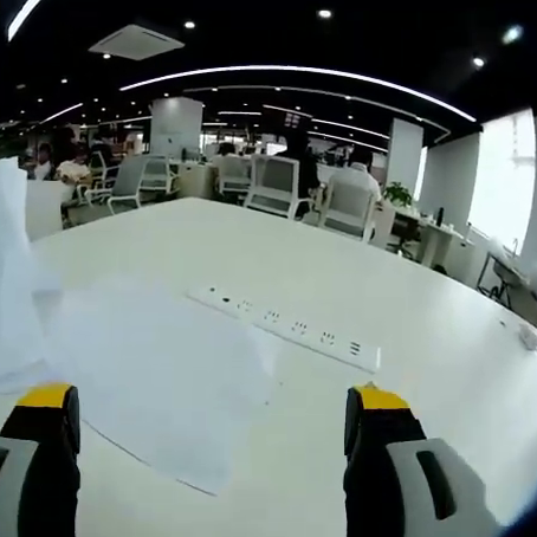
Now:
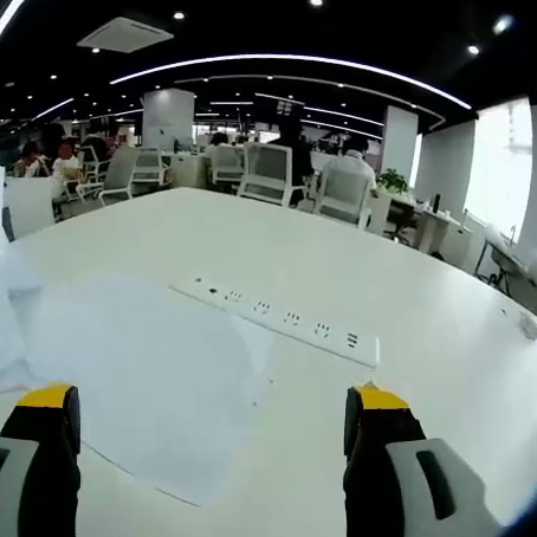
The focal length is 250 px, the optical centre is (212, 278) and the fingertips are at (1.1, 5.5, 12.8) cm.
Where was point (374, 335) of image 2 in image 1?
[376, 344]
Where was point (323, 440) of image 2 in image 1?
[326, 439]
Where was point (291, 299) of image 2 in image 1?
[298, 308]
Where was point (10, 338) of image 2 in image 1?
[30, 338]
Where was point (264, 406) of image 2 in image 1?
[272, 406]
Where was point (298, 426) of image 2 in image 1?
[303, 425]
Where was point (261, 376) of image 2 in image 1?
[269, 380]
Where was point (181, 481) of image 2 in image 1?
[195, 472]
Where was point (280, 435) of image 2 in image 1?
[287, 434]
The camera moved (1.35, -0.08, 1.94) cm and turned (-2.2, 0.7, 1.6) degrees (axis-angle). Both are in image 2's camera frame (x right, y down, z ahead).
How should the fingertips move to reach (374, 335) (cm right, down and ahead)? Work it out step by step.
In image 1: (376, 344)
Lens distortion: too large to triangulate
Estimated depth: about 27.9 cm
Right of the camera: about 21.9 cm
Down from the camera: about 7.6 cm
Offset = (right, down, depth) - fingertips = (21.9, 7.6, 27.9) - (1.1, 5.5, 12.8) = (20.8, 2.1, 15.1) cm
Would closing now pinch that exact spot? no
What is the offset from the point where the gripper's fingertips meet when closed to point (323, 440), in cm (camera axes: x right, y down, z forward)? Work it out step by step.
In image 1: (326, 439)
Lens distortion: large, but it has little effect on this depth
With the camera's turn undone = (326, 439) rotated by (2.2, -0.7, -1.6) degrees = (324, 422)
Shift in y = 422 - 440 = -18 px
Pixels from centre = 422 - 278 = 144 px
Depth = (focal length * move down - pixels from centre * move ahead) / shift = (250 * (-0.08) - 144 * 1.94) / (-18) = (-20 - 279.36) / (-18) = -299.36 / (-18) = 16.6 cm
Right of the camera: about 9.6 cm
Down from the camera: about 14.0 cm
Offset = (right, down, depth) - fingertips = (9.6, 14.0, 16.6) - (1.1, 5.5, 12.8) = (8.5, 8.5, 3.8) cm
Would closing now pinch that exact spot? no
